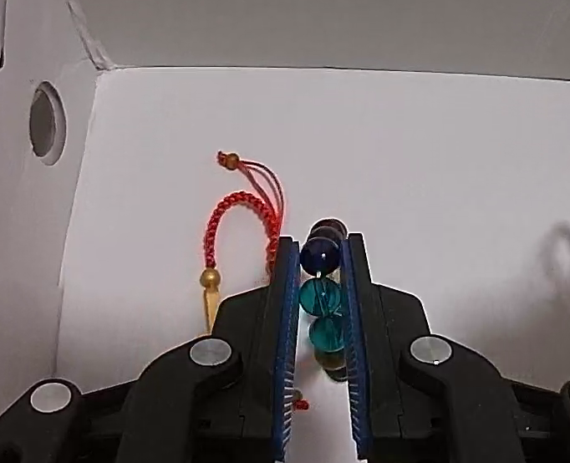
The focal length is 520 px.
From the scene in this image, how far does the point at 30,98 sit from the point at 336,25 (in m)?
0.136

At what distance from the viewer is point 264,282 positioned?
0.690ft

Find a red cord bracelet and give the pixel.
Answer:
[241, 208]

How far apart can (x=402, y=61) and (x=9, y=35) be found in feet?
0.595

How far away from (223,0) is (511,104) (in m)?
0.156

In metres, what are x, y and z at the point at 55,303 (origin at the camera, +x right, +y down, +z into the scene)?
(-0.096, 0.034, 0.201)

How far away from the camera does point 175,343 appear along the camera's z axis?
202 millimetres

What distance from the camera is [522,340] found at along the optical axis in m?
0.202

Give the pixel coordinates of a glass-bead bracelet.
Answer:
(323, 295)

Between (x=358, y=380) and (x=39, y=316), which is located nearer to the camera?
(x=358, y=380)

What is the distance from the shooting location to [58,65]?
0.197 meters

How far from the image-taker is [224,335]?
9.1 centimetres

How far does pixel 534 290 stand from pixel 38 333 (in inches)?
8.20

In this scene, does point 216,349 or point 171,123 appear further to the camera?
point 171,123

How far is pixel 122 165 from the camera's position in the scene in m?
0.227

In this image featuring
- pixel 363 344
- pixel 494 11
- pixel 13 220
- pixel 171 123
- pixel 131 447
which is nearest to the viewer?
pixel 131 447

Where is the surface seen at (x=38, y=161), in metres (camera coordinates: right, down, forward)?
(-0.098, -0.024, 0.186)

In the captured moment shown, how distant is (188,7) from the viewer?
0.672 feet

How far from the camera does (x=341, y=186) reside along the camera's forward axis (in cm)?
22.6
